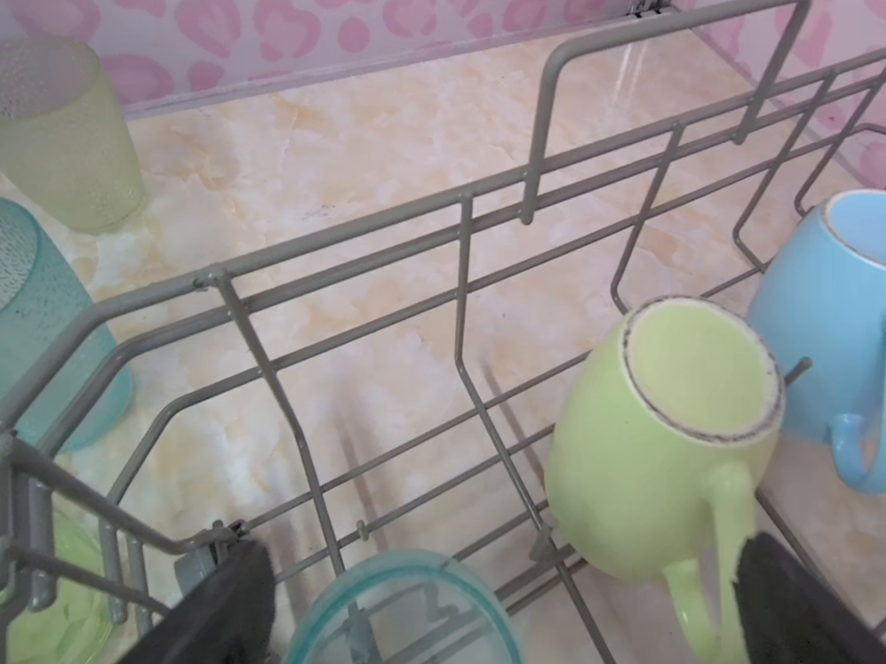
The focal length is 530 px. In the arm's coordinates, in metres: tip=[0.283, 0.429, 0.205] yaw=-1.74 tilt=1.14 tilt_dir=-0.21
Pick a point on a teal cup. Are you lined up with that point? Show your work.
Teal cup: at (403, 651)
Spot straight below the gripper: (478, 610)
Offset right in the picture ≈ -0.018 m
Offset up in the picture ≈ -0.007 m
Picture right, in the arm's axes = (cos(yaw), sin(yaw)) = (cos(-1.74), sin(-1.74)) = (-0.168, -0.986)
Picture up, in the arm's axes = (-sin(yaw), cos(yaw)) = (0.986, -0.168)
Move = offset right × picture right + offset up × picture up = -0.018 × (-0.168, -0.986) + (-0.007) × (0.986, -0.168) = (-0.004, 0.019) m
New position = tip + move = (0.283, 0.429) + (-0.004, 0.019) = (0.279, 0.448) m
Length of the move = √((-0.004)² + 0.019²) = 0.019 m
Lined up (within 0.02 m)? 0.019 < 0.02, so yes
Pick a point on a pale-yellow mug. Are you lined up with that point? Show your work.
Pale-yellow mug: at (650, 454)
Spot straight below the gripper: (478, 610)
Offset right in the picture ≈ 0.058 m
Offset up in the picture ≈ 0.045 m
Picture right, in the arm's axes = (cos(yaw), sin(yaw)) = (cos(-1.74), sin(-1.74)) = (-0.168, -0.986)
Picture up, in the arm's axes = (-sin(yaw), cos(yaw)) = (0.986, -0.168)
Move = offset right × picture right + offset up × picture up = 0.058 × (-0.168, -0.986) + 0.045 × (0.986, -0.168) = (0.035, -0.065) m
New position = tip + move = (0.283, 0.429) + (0.035, -0.065) = (0.318, 0.364) m
Length of the move = √(0.035² + (-0.065)²) = 0.074 m
Lined up (within 0.02 m)? 0.074 ≥ 0.02, so no
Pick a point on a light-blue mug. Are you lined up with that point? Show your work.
Light-blue mug: at (848, 297)
Spot straight below the gripper: (478, 610)
Offset right in the picture ≈ 0.161 m
Offset up in the picture ≈ 0.115 m
Picture right, in the arm's axes = (cos(yaw), sin(yaw)) = (cos(-1.74), sin(-1.74)) = (-0.168, -0.986)
Picture up, in the arm's axes = (-sin(yaw), cos(yaw)) = (0.986, -0.168)
Move = offset right × picture right + offset up × picture up = 0.161 × (-0.168, -0.986) + 0.115 × (0.986, -0.168) = (0.086, -0.178) m
New position = tip + move = (0.283, 0.429) + (0.086, -0.178) = (0.369, 0.251) m
Length of the move = √(0.086² + (-0.178)²) = 0.198 m
Lined up (within 0.02 m)? 0.198 ≥ 0.02, so no
